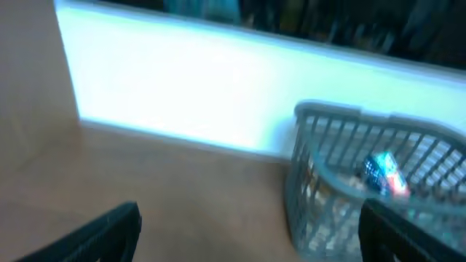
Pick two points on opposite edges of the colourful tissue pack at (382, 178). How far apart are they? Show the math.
True span ≈ 8.7 cm
Edges: (367, 186), (399, 170)
Span in pixels = √((399 − 367)² + (186 − 170)²) = 36 px
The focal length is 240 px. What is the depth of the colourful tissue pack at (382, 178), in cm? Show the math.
Depth = focal length × true span ÷ span in pixels = 240 × 8.7 ÷ 36 = 58.0 cm
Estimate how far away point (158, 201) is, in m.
0.604
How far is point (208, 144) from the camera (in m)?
0.833
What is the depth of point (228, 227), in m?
0.575
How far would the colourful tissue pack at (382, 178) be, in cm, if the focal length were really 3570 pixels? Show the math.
Depth = focal length × true span ÷ span in pixels = 3570 × 8.7 ÷ 36 = 862.7 cm
